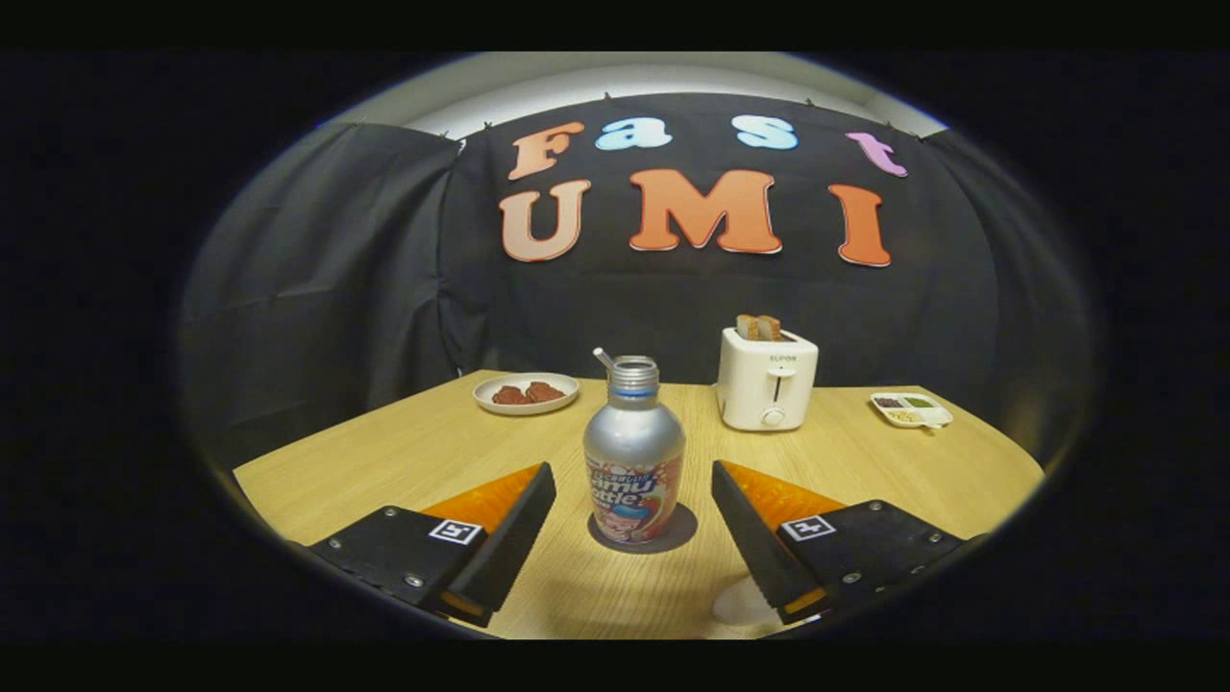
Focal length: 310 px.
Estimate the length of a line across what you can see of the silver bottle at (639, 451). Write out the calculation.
True size ≈ 7.0 cm
Opposite edges: (583, 444), (682, 457)
Size in the image = sqrt((682 - 583)^2 + (457 - 444)^2) = 100 px
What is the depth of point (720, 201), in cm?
71.0
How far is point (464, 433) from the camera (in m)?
0.48
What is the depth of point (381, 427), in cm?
47.3
